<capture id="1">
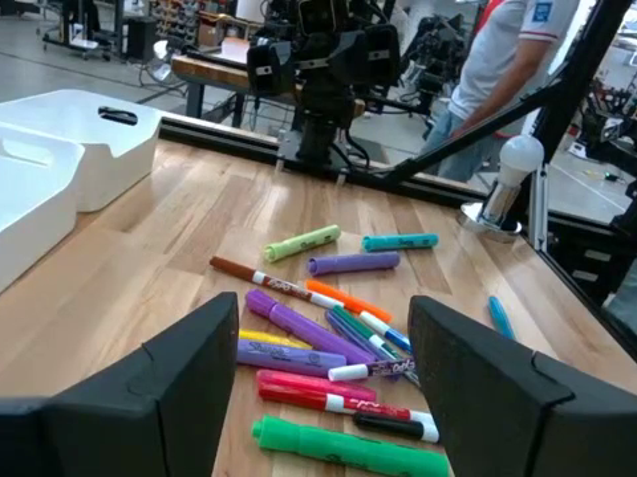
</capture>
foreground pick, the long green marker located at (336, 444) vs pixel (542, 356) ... Pixel (542, 356).
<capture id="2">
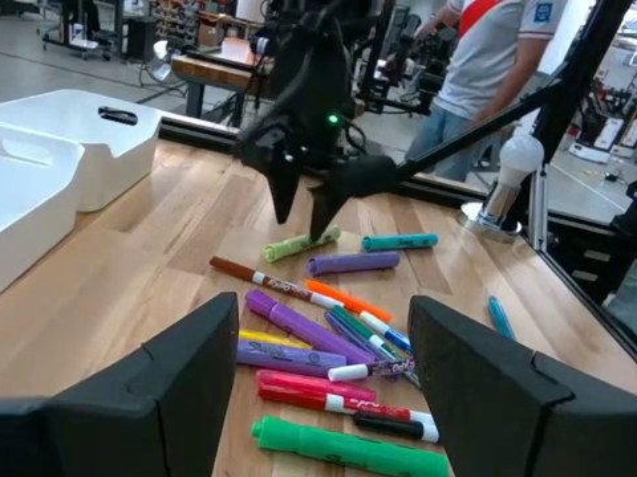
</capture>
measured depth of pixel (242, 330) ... 14 inches.
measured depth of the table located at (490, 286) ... 21 inches.
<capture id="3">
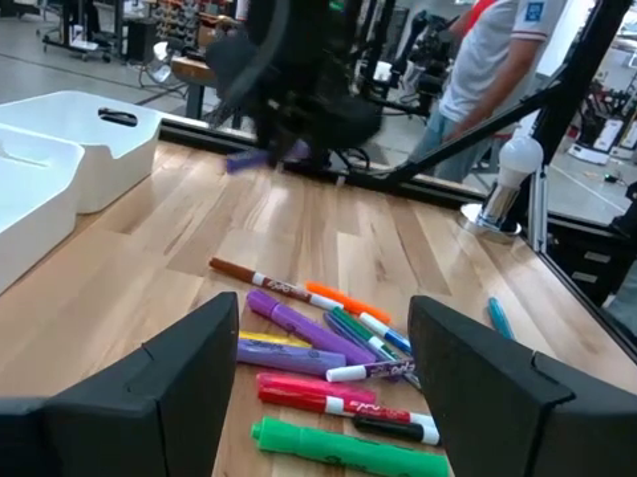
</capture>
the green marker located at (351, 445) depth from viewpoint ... 10 inches.
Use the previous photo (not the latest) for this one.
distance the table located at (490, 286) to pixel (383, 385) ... 10 inches.
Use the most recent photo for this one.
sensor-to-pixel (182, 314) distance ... 14 inches.
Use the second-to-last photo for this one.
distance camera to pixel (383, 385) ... 13 inches.
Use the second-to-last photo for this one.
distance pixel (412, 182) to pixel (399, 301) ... 15 inches.
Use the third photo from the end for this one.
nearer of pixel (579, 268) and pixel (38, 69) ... Pixel (579, 268).
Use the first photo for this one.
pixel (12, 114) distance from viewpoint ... 18 inches.
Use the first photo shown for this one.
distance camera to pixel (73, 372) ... 11 inches.
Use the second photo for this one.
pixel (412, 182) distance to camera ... 30 inches.
